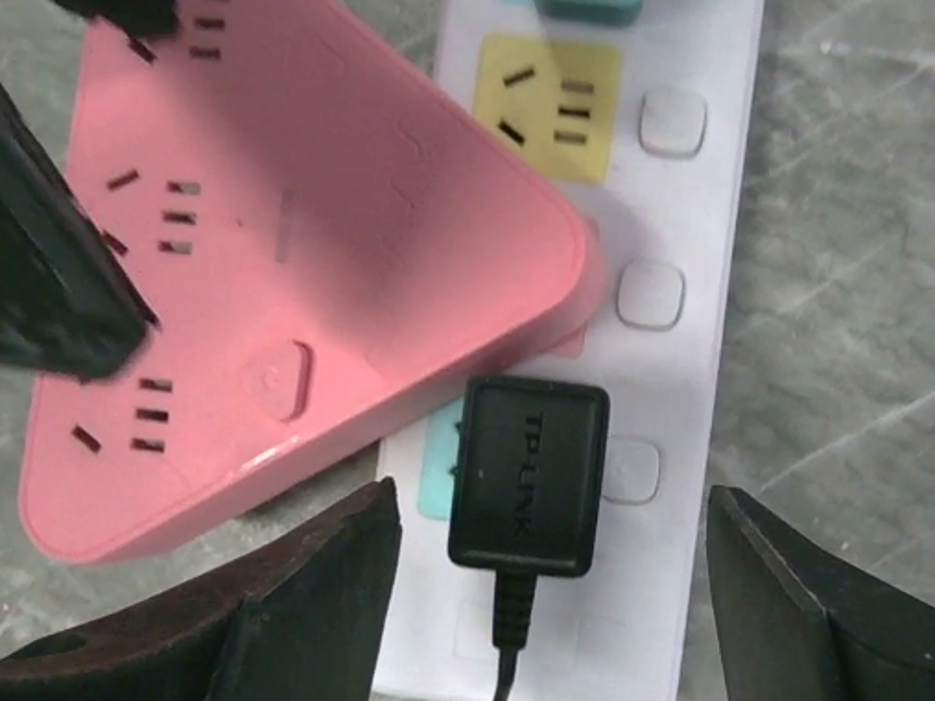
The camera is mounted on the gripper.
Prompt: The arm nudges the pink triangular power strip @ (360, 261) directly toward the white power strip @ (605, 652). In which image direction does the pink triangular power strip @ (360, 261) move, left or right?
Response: right

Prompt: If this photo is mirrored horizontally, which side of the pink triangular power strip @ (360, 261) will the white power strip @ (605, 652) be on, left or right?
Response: left

